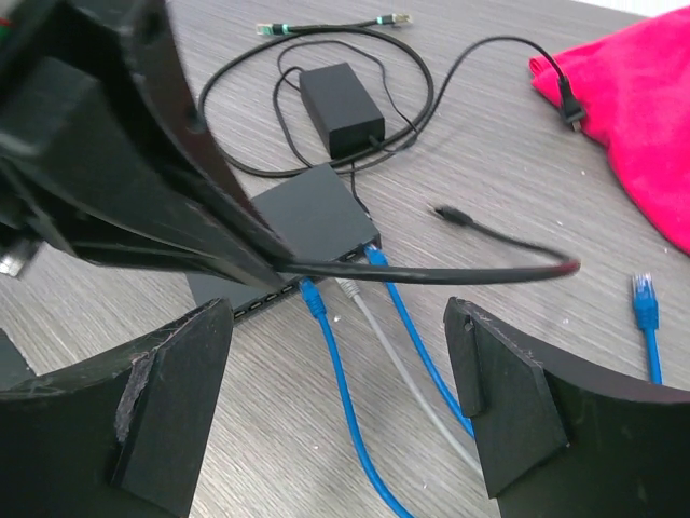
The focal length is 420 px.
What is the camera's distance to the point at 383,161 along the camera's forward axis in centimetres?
42.1

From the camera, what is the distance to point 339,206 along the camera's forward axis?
1.202 ft

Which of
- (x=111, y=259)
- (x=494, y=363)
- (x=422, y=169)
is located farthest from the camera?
(x=422, y=169)

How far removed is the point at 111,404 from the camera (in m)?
0.073

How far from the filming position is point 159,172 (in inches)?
4.94

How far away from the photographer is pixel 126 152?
10.0cm

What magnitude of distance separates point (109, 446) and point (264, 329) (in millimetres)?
272

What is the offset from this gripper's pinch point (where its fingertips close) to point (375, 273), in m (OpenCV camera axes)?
(0.014, -0.012, 0.017)

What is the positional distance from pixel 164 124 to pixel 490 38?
0.498m

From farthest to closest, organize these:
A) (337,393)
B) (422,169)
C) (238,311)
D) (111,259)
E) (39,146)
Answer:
(422,169)
(238,311)
(337,393)
(111,259)
(39,146)

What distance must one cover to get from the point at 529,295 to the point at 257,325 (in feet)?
0.715

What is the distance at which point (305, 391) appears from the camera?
12.27 inches

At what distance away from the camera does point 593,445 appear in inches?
2.46

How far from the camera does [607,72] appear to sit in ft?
1.263

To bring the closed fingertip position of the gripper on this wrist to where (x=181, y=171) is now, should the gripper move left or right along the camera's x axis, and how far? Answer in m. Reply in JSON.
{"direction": "left", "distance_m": 0.049}

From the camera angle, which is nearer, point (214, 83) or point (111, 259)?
point (111, 259)

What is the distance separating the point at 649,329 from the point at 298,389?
0.255 m

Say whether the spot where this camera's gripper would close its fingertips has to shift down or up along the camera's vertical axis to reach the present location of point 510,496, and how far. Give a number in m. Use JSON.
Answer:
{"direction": "down", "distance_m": 0.036}

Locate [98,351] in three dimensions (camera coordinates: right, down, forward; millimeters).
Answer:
(-209, 78, 353)

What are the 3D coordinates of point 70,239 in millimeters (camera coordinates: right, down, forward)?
(-85, -6, 129)

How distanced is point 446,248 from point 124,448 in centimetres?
31.1

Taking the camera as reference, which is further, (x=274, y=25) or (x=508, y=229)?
(x=274, y=25)

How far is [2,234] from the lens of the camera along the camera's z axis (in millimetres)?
135

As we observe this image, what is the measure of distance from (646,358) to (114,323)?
0.417 m

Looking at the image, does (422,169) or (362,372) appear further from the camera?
(422,169)

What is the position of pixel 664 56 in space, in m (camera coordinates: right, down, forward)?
(0.293, -0.186, 0.386)

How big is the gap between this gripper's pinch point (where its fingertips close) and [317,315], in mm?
180
